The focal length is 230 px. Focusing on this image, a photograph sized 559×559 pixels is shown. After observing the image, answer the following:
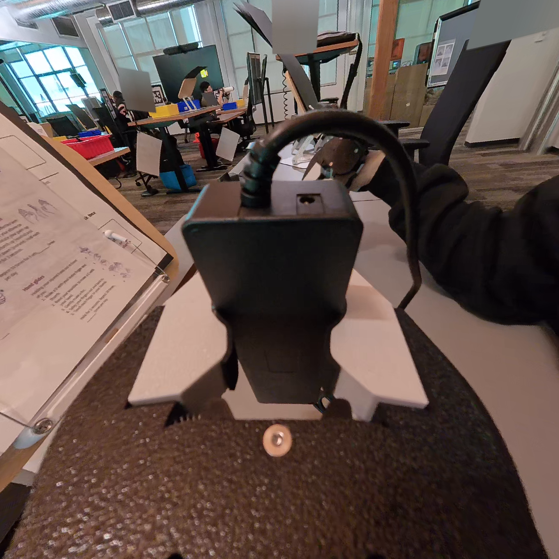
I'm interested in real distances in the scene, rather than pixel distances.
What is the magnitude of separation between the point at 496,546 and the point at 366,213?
2.168 feet

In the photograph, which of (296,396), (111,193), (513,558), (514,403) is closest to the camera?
(513,558)

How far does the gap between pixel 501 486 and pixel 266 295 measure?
6.7 centimetres

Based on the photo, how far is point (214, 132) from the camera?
4.370 meters

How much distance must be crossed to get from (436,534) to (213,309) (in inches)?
3.12

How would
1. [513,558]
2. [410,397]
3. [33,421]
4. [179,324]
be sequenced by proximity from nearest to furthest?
[513,558]
[410,397]
[179,324]
[33,421]

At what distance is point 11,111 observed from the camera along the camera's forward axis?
274 millimetres

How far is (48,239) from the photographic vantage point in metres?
0.254

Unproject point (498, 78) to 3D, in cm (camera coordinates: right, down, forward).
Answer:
(262.1, -240.1, 280.2)

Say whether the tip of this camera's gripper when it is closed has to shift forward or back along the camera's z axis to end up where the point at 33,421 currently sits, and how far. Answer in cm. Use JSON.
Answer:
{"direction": "forward", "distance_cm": 4.2}

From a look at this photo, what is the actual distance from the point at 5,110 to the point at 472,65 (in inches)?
58.23

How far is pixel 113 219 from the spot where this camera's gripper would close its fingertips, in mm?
291

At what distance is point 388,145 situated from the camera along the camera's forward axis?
69mm

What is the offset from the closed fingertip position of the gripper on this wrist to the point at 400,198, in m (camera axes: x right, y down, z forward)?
(0.194, -0.115, 0.224)

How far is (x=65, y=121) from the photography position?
14.792ft

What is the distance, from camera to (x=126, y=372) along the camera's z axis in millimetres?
68

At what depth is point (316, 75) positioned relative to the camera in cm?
233.0

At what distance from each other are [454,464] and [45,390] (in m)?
0.295

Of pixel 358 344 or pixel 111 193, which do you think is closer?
pixel 358 344

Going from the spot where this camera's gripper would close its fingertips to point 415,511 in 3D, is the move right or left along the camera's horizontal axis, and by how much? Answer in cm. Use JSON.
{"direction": "right", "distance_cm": 2.4}

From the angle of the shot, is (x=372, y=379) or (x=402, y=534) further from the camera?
(x=372, y=379)

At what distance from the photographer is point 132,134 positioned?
3034 mm

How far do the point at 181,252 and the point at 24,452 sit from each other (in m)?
0.461

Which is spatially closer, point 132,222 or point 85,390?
point 85,390

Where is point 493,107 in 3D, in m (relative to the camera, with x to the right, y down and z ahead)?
(2.727, -2.183, 2.983)

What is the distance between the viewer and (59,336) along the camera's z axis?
22.9 cm

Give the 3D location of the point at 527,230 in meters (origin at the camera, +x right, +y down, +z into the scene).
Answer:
(0.300, -0.059, 0.284)
